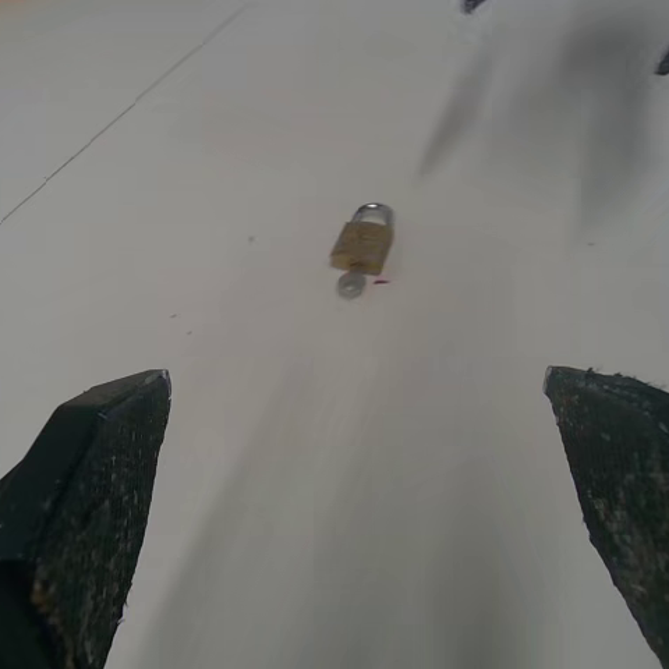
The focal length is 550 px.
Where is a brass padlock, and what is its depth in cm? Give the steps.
Pixel: (361, 250)
Endpoints: (341, 230), (390, 246)
Apparent span = √((390 − 341)² + (246 − 230)²) = 52 px
True span ≈ 2.3 cm
Depth = focal length × true span ÷ apparent span = 550 × 2.3 ÷ 52 = 24.3 cm
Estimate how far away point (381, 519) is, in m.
0.166
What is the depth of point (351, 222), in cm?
25.0
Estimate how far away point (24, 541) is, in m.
0.057
